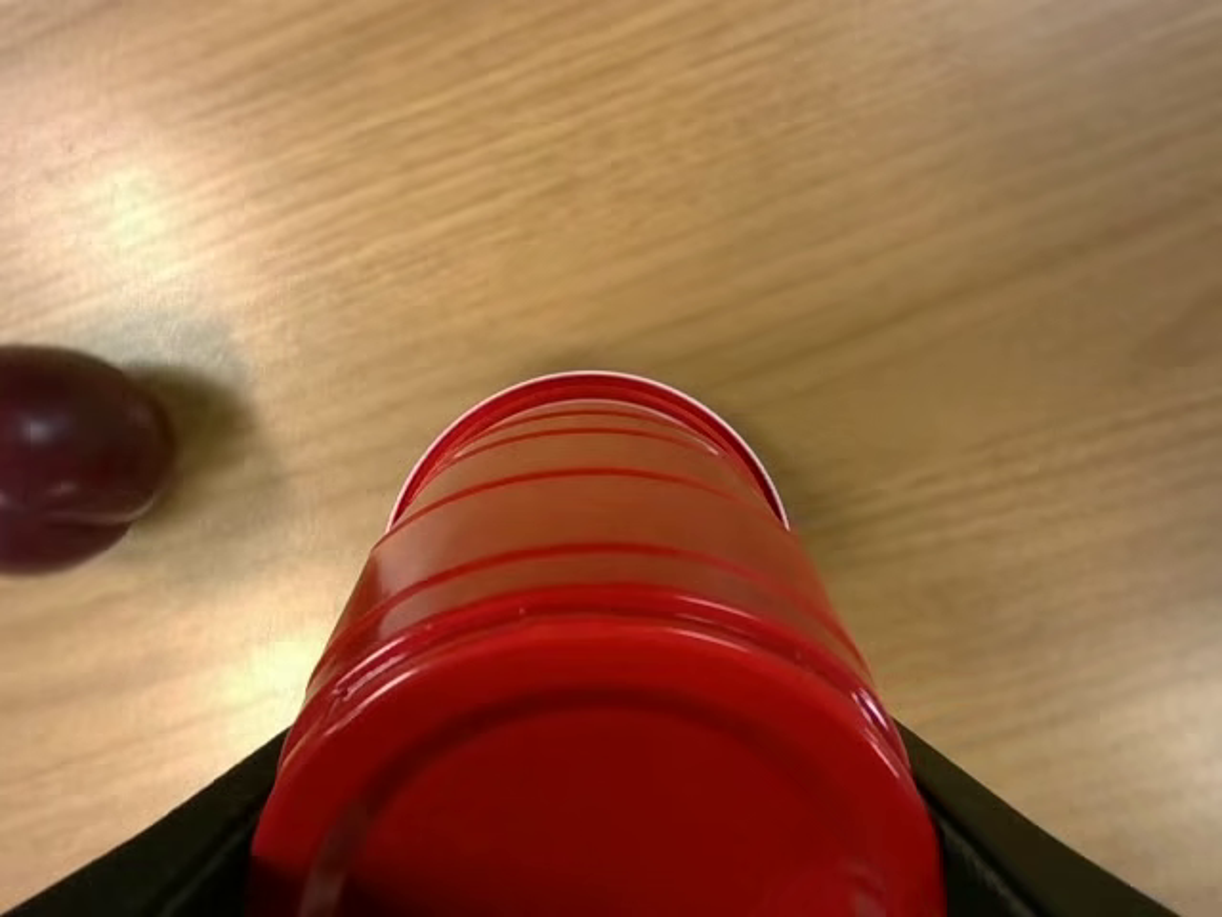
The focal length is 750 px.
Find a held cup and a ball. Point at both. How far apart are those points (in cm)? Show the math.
Held cup: at (594, 709), depth ≈ 6.0 cm
Ball: at (75, 461), depth ≈ 15.5 cm
Offset in the image plane ≈ 11.2 cm
Depth offset = 15.5 − 6.0 = 9.5 cm
Distance = √(offset in the image plane² + depth offset²) = √(11.2² + 9.5²) = 14.7 cm
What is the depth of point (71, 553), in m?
0.166
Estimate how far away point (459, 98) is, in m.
0.183
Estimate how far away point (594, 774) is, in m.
0.062
